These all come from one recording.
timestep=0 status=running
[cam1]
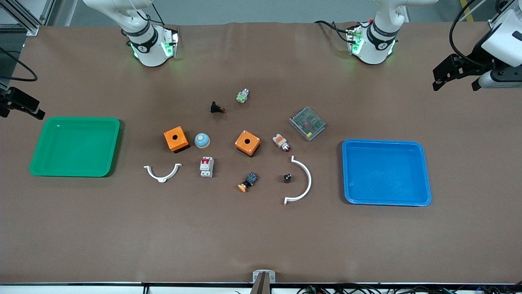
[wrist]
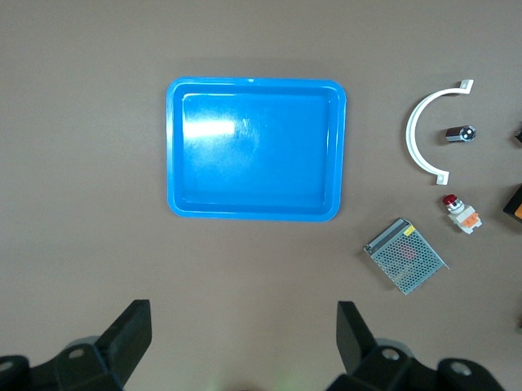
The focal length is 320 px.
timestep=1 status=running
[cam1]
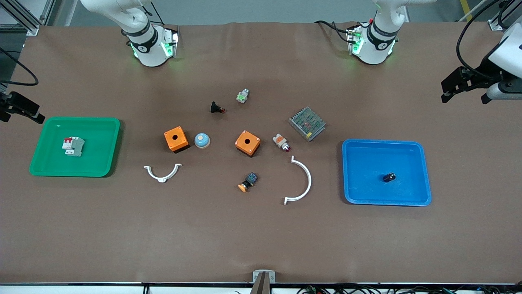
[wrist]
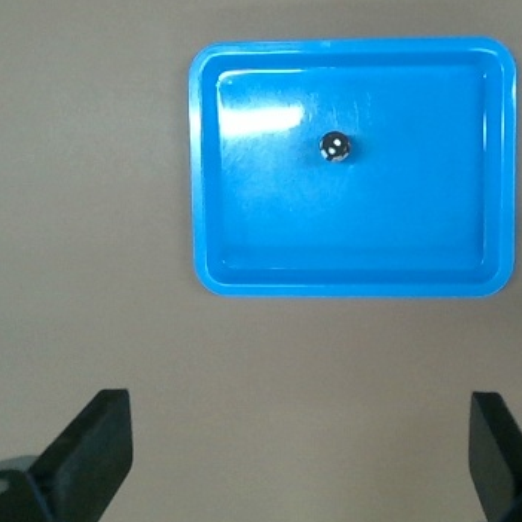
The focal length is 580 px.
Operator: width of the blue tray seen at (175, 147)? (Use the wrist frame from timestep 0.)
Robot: It's about 33.1 cm across.
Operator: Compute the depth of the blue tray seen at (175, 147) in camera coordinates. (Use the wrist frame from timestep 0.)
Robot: About 60.7 cm.
